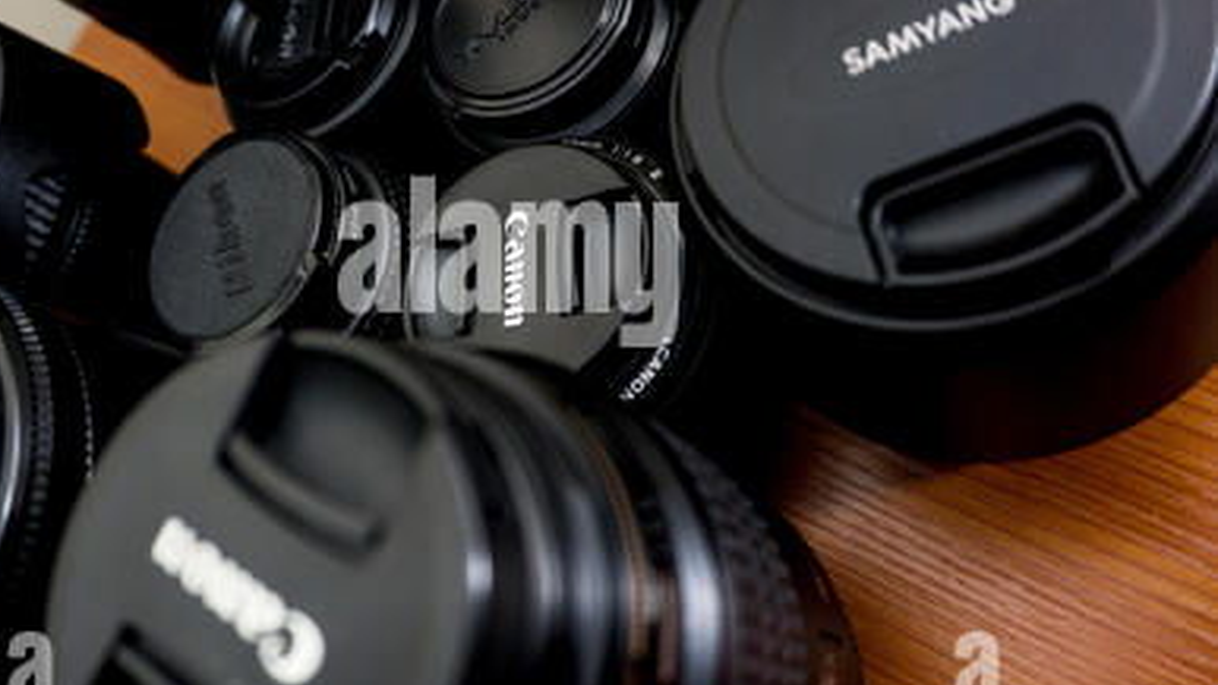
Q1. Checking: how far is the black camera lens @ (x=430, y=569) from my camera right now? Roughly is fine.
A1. About 26 cm.

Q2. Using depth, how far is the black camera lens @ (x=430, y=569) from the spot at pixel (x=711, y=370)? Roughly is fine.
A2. About 12 cm.

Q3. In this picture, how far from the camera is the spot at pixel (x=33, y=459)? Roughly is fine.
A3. About 37 cm.

